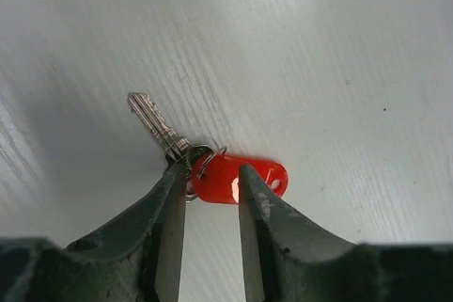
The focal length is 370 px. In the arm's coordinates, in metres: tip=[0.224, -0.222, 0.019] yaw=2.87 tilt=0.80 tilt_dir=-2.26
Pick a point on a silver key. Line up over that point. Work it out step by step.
Silver key: pixel (174, 144)
Going straight down, the gripper lands at: (205, 168)
Gap right in the image ≈ -0.012 m
Gap up in the image ≈ 0.011 m
Image right, in the arm's axes = (cos(yaw), sin(yaw)) = (cos(2.87), sin(2.87)) = (-0.963, 0.268)
Image up, in the arm's axes = (-sin(yaw), cos(yaw)) = (-0.268, -0.963)
Move = gap right × image right + gap up × image up = -0.012 × (-0.963, 0.268) + 0.011 × (-0.268, -0.963) = (0.009, -0.014) m
Goal = tip + move = (0.224, -0.222) + (0.009, -0.014) = (0.233, -0.236) m
Distance to move = √(0.009² + (-0.014)²) = 0.017 m
Lined up already (within 0.02 m)? 0.017 < 0.02, so yes
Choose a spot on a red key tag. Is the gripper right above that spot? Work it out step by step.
Red key tag: pixel (215, 177)
Going straight down, the gripper lands at: (205, 168)
Gap right in the image ≈ 0.004 m
Gap up in the image ≈ -0.004 m
Image right, in the arm's axes = (cos(yaw), sin(yaw)) = (cos(2.87), sin(2.87)) = (-0.963, 0.268)
Image up, in the arm's axes = (-sin(yaw), cos(yaw)) = (-0.268, -0.963)
Move = gap right × image right + gap up × image up = 0.004 × (-0.963, 0.268) + (-0.004) × (-0.268, -0.963) = (-0.003, 0.005) m
Goal = tip + move = (0.224, -0.222) + (-0.003, 0.005) = (0.221, -0.217) m
Distance to move = √((-0.003)² + 0.005²) = 0.006 m
Lined up (within 0.02 m)? 0.006 < 0.02, so yes
